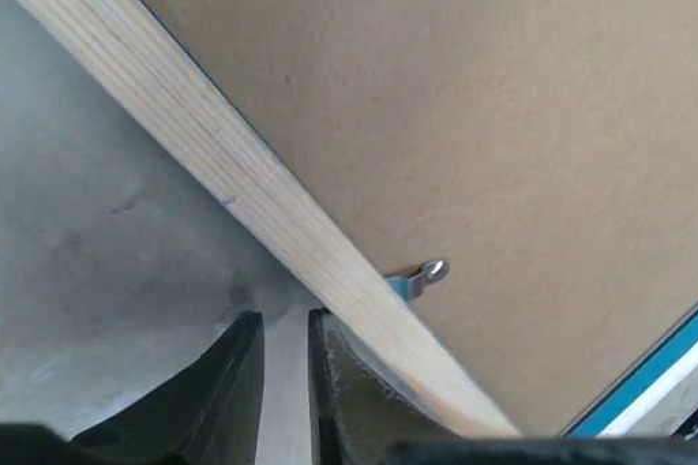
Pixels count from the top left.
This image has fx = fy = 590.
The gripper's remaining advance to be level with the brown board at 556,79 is 0.06 m.
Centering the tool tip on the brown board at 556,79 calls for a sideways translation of 0.07 m to the right.
